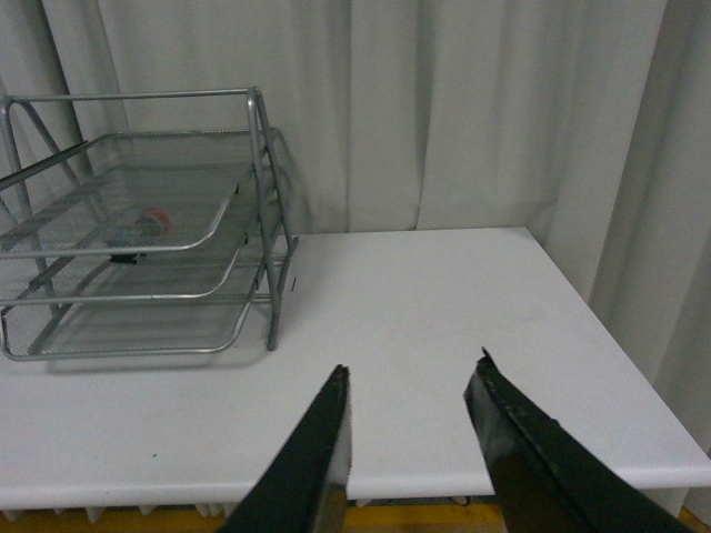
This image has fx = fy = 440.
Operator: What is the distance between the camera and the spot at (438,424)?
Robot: 41.3 cm.
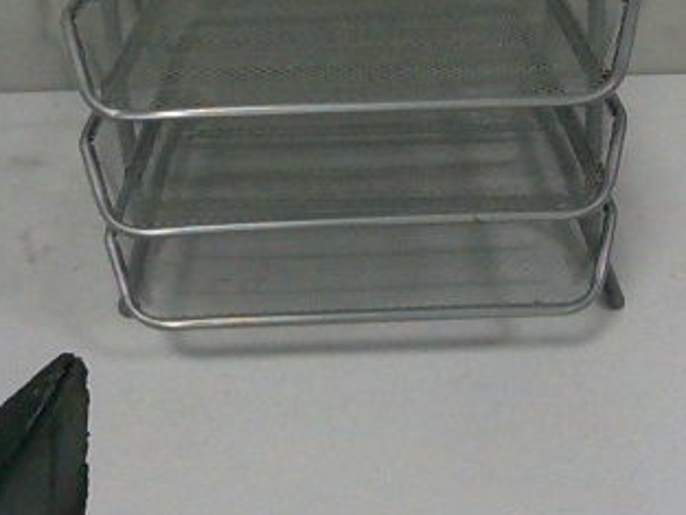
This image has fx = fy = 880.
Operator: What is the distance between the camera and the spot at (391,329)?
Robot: 50.2 cm.
